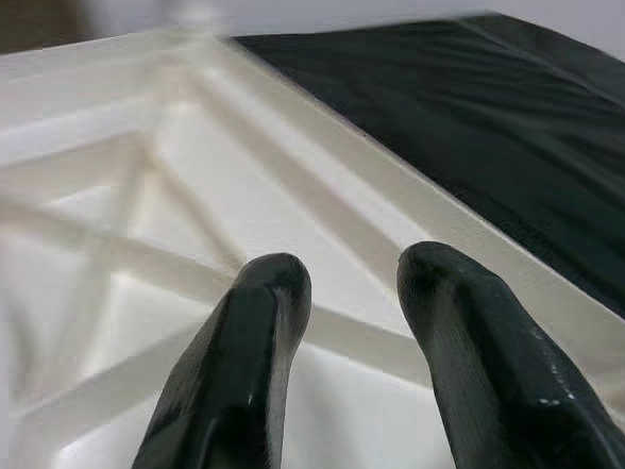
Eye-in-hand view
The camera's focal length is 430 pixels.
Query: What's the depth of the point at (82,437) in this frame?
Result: Around 16.0 centimeters.
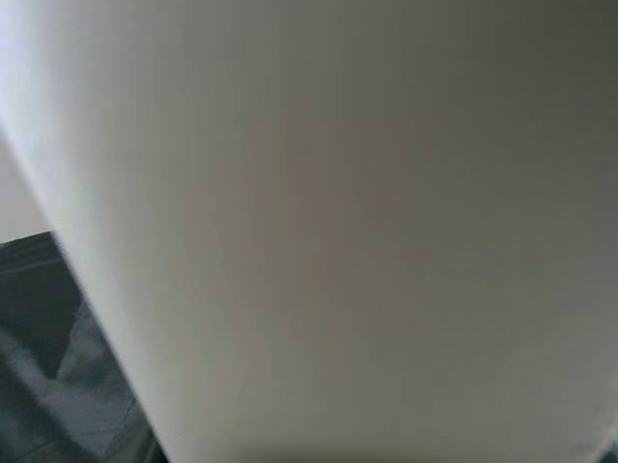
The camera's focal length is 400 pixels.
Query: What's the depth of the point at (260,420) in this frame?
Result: Around 10.1 centimeters.
